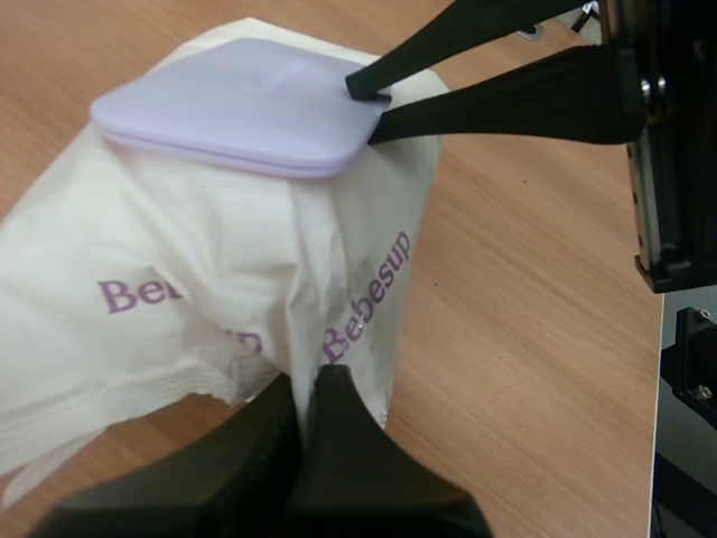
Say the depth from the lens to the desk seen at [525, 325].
~0.239 m
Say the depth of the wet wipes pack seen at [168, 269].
~0.119 m
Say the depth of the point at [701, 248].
~0.125 m
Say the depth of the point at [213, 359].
~0.128 m
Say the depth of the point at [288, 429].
~0.092 m
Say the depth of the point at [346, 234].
~0.133 m
